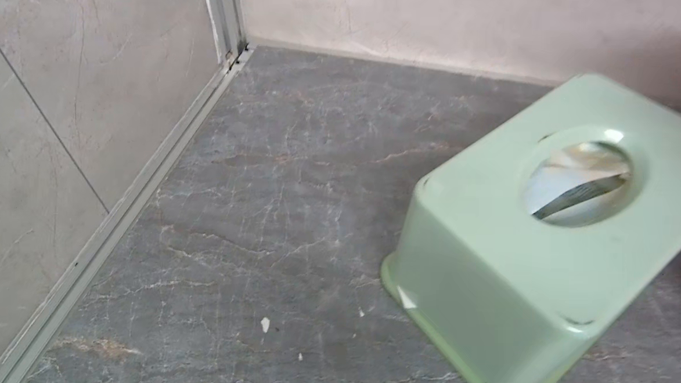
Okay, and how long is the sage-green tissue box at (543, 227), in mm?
202
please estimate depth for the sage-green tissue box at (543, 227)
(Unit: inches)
7.9
